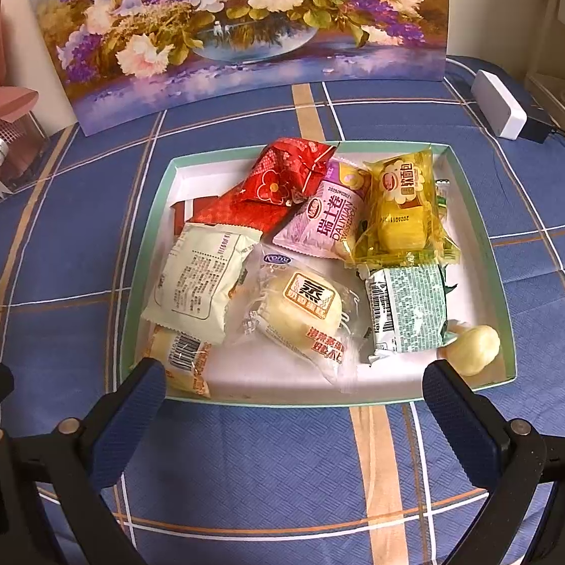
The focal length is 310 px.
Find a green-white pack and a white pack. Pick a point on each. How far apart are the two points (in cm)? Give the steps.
Green-white pack: pixel (407, 312), depth ≈ 19.0 cm
White pack: pixel (199, 281), depth ≈ 19.7 cm
Gap in the image plane ≈ 13.8 cm
Depth gap = 19.7 - 19.0 = 0.7 cm
Total distance = sqrt(gap in the image plane^2 + depth gap^2) = sqrt(13.8^2 + 0.7^2) = 13.8 cm
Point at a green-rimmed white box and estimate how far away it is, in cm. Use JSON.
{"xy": [499, 297], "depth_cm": 20.1}
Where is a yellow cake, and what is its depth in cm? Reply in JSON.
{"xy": [401, 207], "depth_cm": 19.1}
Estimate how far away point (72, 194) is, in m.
0.344
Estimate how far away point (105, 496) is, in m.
0.176
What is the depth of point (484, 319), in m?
0.215
